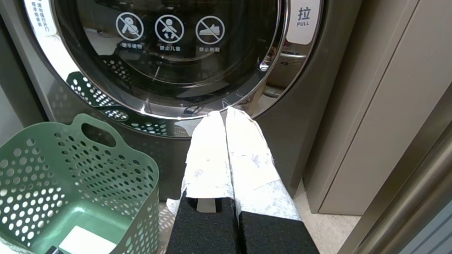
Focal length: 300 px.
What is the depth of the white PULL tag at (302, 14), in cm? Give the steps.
Real size ≈ 4.9 cm
Endpoints: (290, 13), (318, 16)
Size in pixels = √((318 − 290)² + (16 − 13)²) = 28 px
Distance from the camera = focal length × real size ÷ size in pixels = 300 × 4.9 ÷ 28 = 52.5 cm
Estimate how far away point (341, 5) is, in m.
0.50
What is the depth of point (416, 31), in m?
0.49
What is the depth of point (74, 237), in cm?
84.3
